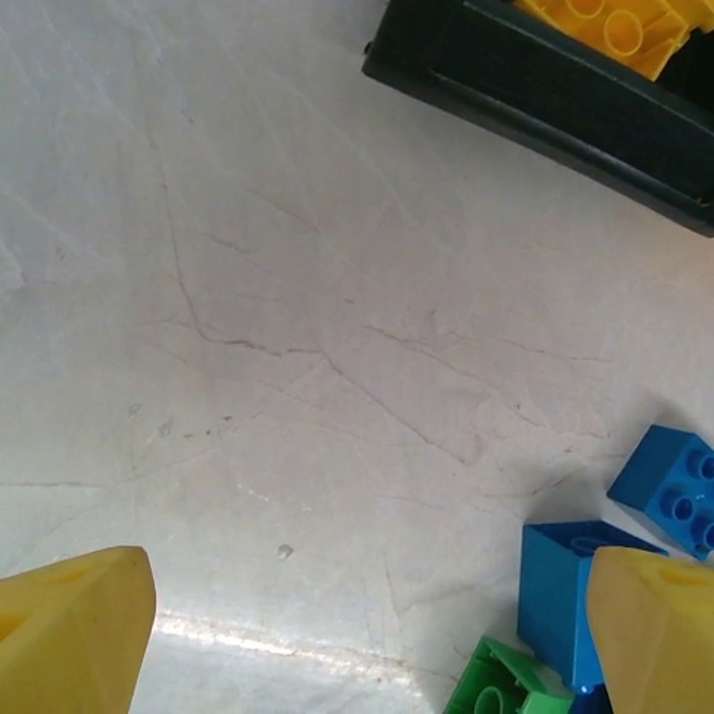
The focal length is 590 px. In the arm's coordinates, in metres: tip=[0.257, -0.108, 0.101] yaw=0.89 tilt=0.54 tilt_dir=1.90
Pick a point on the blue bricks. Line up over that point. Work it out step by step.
Blue bricks: pixel (682, 488)
Going straight down, the gripper lands at: (282, 475)
Error right in the picture ≈ 0.126 m
Error up in the picture ≈ -0.008 m
Picture right, in the arm's axes = (cos(yaw), sin(yaw)) = (cos(0.89), sin(0.89)) = (0.629, 0.777)
Picture up, in the arm's axes = (-sin(yaw), cos(yaw)) = (-0.777, 0.629)
Move = error right * picture right + error up * picture up = 0.126 * (0.629, 0.777) + (-0.008) * (-0.777, 0.629) = (0.085, 0.093) m
Goal = tip + move = (0.257, -0.108) + (0.085, 0.093) = (0.342, -0.015) m
Length of the move = sqrt(0.085^2 + 0.093^2) = 0.126 m
Lined up before moving (within 0.02 m)? 0.126 >= 0.02, so no
